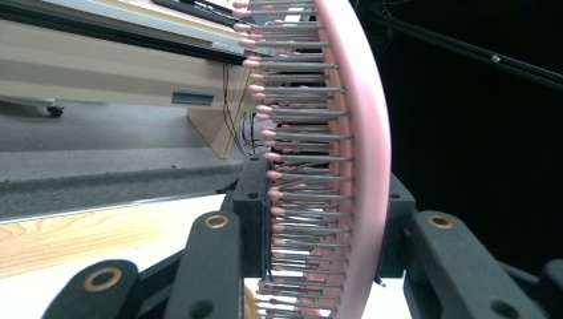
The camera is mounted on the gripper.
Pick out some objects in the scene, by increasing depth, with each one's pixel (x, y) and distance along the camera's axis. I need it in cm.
1. beige desk: [39, 257]; 32.0 cm
2. beige desk: [35, 61]; 103.7 cm

